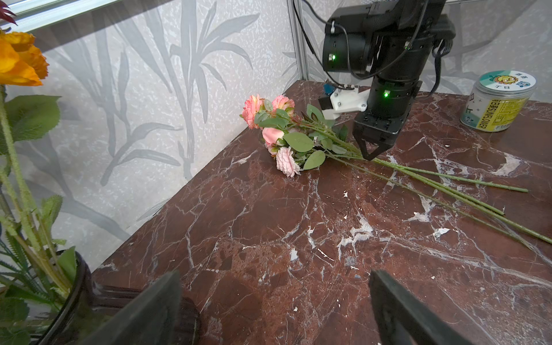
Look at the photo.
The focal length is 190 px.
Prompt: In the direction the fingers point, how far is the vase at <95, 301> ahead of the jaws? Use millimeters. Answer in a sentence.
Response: Moving straight along its axis, the tool tip reaches the level of the vase at <95, 301> after 59 millimeters.

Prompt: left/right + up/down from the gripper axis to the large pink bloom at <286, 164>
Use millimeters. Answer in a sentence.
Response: The in-plane displacement from the gripper axis to the large pink bloom at <286, 164> amounts to 26 millimeters to the right and 97 millimeters down.

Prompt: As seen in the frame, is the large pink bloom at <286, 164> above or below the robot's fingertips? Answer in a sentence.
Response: The large pink bloom at <286, 164> appears above the robot's fingertips in the frame.

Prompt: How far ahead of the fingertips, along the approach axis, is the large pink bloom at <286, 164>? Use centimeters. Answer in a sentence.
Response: The fingertips would draw even with the large pink bloom at <286, 164> after a forward move of 33.7 centimeters.

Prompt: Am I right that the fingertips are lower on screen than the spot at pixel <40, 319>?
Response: No.

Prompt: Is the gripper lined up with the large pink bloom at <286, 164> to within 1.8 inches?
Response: No

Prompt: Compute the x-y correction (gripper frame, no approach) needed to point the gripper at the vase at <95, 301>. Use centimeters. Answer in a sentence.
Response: Aligning the claw with the vase at <95, 301> in gripper coordinates takes 18.7 centimeters to the left and 11.4 centimeters down.

